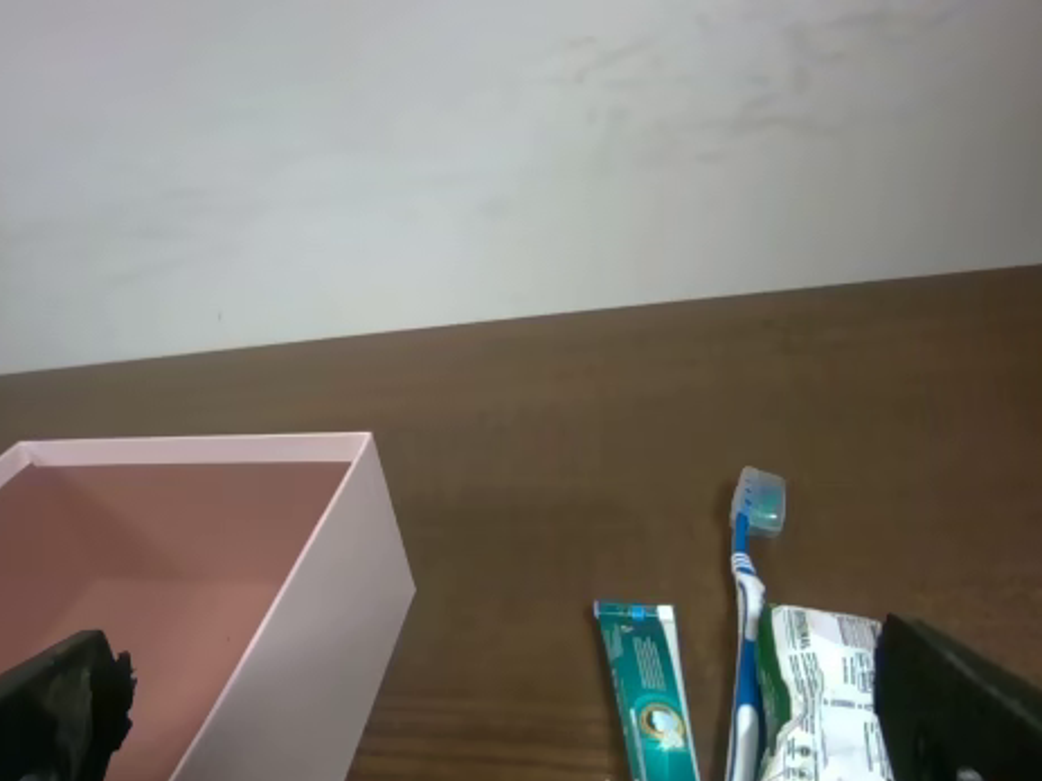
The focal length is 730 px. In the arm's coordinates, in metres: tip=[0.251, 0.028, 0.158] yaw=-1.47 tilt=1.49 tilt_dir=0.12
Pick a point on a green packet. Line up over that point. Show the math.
Green packet: pixel (638, 626)
Going straight down, the gripper lands: below the image
Offset right in the image ≈ 0.044 m
Offset up in the image ≈ 0.154 m
Image right, in the arm's axes = (cos(yaw), sin(yaw)) = (cos(-1.47), sin(-1.47)) = (0.101, -0.995)
Image up, in the arm's axes = (-sin(yaw), cos(yaw)) = (0.995, 0.101)
Move = offset right × image right + offset up × image up = 0.044 × (0.101, -0.995) + 0.154 × (0.995, 0.101) = (0.158, -0.028) m
New position = tip + move = (0.251, 0.028) + (0.158, -0.028) = (0.409, 0.000) m
Length of the move = √(0.158² + (-0.028)²) = 0.160 m
Lined up before moving (within 0.02 m)? 0.160 ≥ 0.02, so no
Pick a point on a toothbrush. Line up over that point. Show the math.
Toothbrush: pixel (757, 507)
Going straight down, the gripper lands: below the image
Offset right in the image ≈ 0.112 m
Offset up in the image ≈ 0.216 m
Image right, in the arm's axes = (cos(yaw), sin(yaw)) = (cos(-1.47), sin(-1.47)) = (0.101, -0.995)
Image up, in the arm's axes = (-sin(yaw), cos(yaw)) = (0.995, 0.101)
Move = offset right × image right + offset up × image up = 0.112 × (0.101, -0.995) + 0.216 × (0.995, 0.101) = (0.226, -0.090) m
New position = tip + move = (0.251, 0.028) + (0.226, -0.090) = (0.477, -0.062) m
Length of the move = √(0.226² + (-0.090)²) = 0.243 m
Lined up before moving (within 0.02 m)? 0.243 ≥ 0.02, so no
